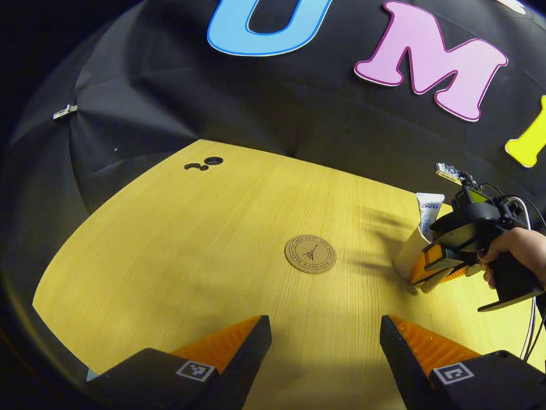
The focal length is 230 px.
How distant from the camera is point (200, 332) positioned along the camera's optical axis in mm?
229

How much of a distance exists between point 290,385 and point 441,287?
1.118ft

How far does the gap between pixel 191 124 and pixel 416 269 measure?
2.430 ft

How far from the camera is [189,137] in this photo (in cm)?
67.9

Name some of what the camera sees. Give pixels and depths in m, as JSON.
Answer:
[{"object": "cream cup", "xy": [409, 253], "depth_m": 0.308}, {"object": "round brown coaster", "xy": [310, 254], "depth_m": 0.361}, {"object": "toothpaste", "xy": [429, 208], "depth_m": 0.283}, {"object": "pale wooden bench", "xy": [218, 259], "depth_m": 0.333}]

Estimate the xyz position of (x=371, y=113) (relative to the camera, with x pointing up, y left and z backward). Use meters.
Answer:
(0.266, -0.227, -0.473)

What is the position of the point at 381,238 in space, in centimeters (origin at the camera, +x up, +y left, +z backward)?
(-7.8, -22.0, -41.2)

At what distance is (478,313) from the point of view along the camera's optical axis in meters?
0.247

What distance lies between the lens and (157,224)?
375 mm

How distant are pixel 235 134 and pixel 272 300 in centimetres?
54.3

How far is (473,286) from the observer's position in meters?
0.303

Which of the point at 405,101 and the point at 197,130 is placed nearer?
the point at 405,101

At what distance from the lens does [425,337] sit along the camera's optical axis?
0.085 meters

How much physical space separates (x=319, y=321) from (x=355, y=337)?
2.26 inches

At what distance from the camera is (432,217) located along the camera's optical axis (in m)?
0.284

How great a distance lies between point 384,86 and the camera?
1.350 feet

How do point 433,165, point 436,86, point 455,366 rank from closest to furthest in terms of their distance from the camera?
1. point 455,366
2. point 436,86
3. point 433,165

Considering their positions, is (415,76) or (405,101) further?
(405,101)
